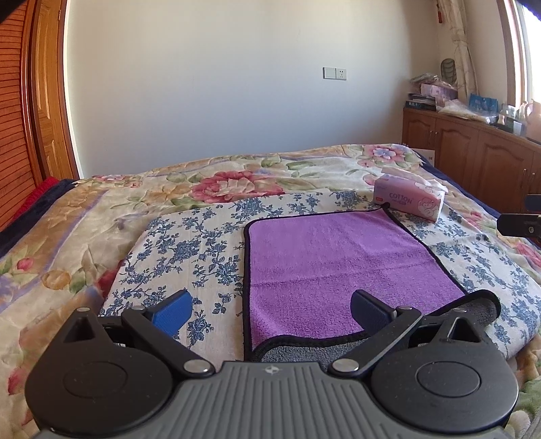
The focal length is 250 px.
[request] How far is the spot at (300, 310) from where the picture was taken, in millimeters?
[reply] Estimated at 269 millimeters.
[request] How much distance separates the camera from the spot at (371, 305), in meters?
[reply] Approximately 0.113 meters.
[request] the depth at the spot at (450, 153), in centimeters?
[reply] Close to 121.4 centimeters.
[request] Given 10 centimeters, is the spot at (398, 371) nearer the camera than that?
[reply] Yes
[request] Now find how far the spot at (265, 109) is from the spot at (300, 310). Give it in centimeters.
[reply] They're about 153.3 centimeters apart.
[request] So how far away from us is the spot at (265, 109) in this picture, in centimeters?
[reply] It's about 150.8 centimeters away.
